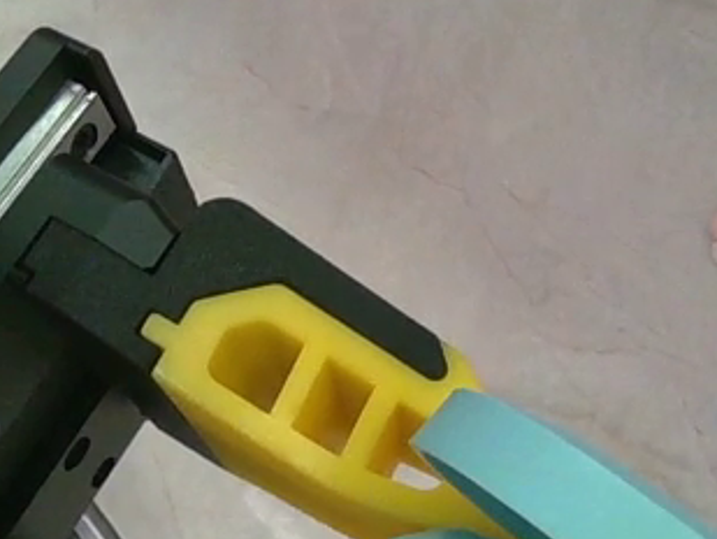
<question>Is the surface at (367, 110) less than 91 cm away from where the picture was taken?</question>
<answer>yes</answer>
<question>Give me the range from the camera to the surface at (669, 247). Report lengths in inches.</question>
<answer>~14.8 in</answer>
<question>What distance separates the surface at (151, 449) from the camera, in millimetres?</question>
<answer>~441 mm</answer>
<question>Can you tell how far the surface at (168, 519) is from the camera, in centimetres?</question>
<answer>~43.0 cm</answer>
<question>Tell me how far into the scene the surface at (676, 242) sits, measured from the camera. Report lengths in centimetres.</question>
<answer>~37.4 cm</answer>
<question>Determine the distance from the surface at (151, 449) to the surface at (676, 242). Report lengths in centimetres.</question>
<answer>~25.9 cm</answer>
